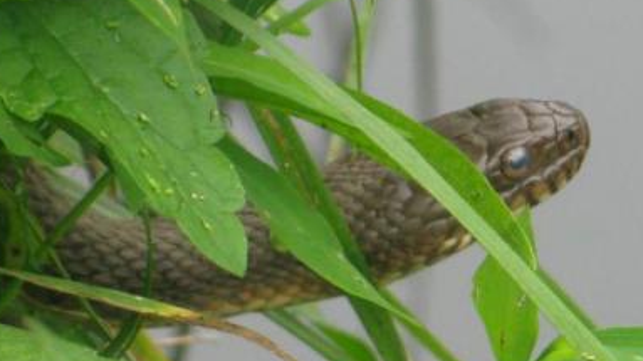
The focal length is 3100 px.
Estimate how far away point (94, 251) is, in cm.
89.7
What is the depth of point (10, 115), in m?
0.686
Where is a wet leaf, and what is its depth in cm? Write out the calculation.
Location: (121, 103)
Opposite edges: (24, 5), (245, 264)
Span in pixels = √((245 − 24)² + (264 − 5)²) = 340 px
Actual span ≈ 7.5 cm
Distance = focal length × actual span ÷ span in pixels = 3100 × 7.5 ÷ 340 = 68.4 cm
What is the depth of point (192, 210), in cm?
67.0
